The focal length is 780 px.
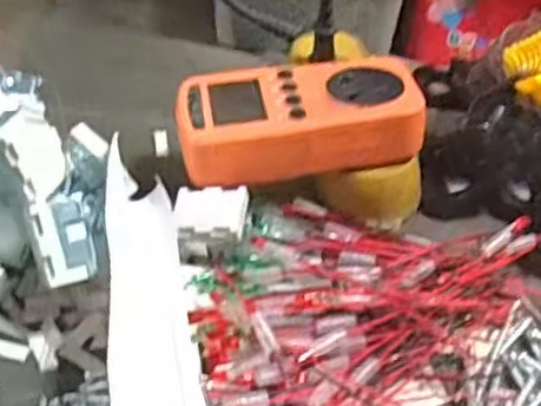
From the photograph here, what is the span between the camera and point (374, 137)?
400mm

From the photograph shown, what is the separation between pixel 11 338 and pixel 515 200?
0.286 meters

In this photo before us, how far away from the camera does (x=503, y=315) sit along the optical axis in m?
0.375

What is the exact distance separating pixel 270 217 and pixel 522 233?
0.445 feet

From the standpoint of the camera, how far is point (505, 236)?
406 millimetres

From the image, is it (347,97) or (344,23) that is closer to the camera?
(347,97)

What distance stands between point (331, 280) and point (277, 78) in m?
0.122

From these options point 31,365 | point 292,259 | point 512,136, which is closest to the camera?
point 31,365

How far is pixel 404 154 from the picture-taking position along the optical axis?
410 mm

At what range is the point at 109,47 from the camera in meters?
0.593

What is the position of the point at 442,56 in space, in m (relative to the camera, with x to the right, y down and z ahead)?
(0.138, -0.118, 0.616)

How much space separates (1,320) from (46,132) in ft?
0.284

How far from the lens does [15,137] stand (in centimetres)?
33.5

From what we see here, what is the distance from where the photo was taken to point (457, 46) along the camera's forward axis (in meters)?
0.618

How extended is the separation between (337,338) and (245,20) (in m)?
0.340

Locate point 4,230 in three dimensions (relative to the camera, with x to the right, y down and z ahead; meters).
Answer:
(-0.123, 0.013, 0.367)

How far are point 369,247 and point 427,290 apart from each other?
4.3 centimetres

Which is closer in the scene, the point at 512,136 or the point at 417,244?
the point at 417,244

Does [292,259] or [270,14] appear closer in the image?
[292,259]

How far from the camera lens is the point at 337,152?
1.318ft

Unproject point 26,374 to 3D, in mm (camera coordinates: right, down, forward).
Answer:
(-103, 72, 333)

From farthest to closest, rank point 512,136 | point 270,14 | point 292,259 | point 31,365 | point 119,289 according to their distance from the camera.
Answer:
point 270,14, point 512,136, point 292,259, point 31,365, point 119,289

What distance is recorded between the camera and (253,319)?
1.098ft
